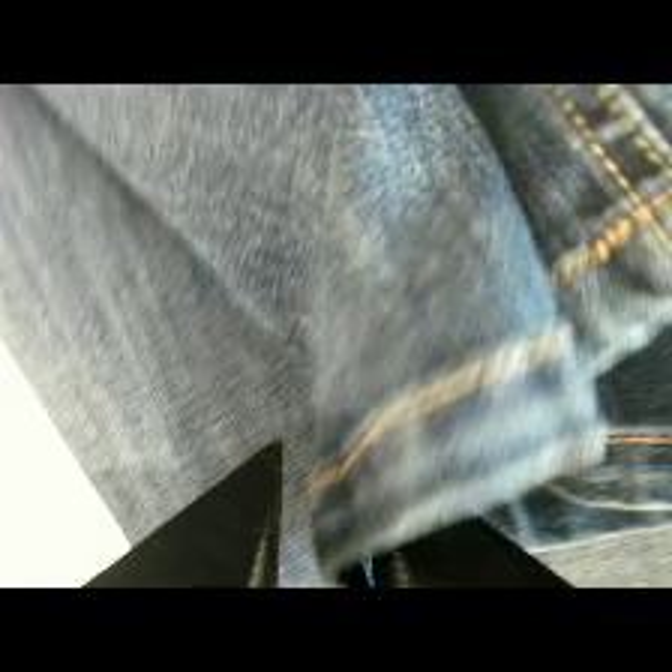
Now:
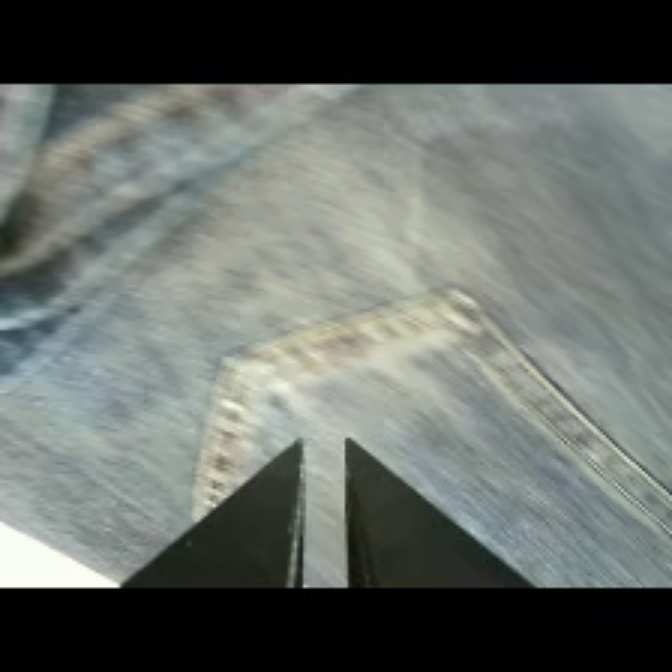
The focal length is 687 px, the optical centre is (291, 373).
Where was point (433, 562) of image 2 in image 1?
on the gripper
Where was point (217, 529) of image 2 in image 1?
on the gripper
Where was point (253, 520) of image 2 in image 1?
on the gripper
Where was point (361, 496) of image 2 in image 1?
on the gripper
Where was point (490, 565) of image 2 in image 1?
on the gripper
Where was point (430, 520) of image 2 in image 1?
on the gripper
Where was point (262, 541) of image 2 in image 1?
on the gripper
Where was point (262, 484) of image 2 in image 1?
on the gripper
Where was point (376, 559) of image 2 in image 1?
on the gripper
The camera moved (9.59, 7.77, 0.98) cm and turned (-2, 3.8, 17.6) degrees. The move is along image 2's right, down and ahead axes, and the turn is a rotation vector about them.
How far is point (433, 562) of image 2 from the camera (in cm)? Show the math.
Match in image 1: it moves with the camera, so can't triangulate
Depth ≈ 10.6 cm
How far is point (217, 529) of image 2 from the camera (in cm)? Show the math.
Match in image 1: it moves with the camera, so can't triangulate
Depth ≈ 11.7 cm
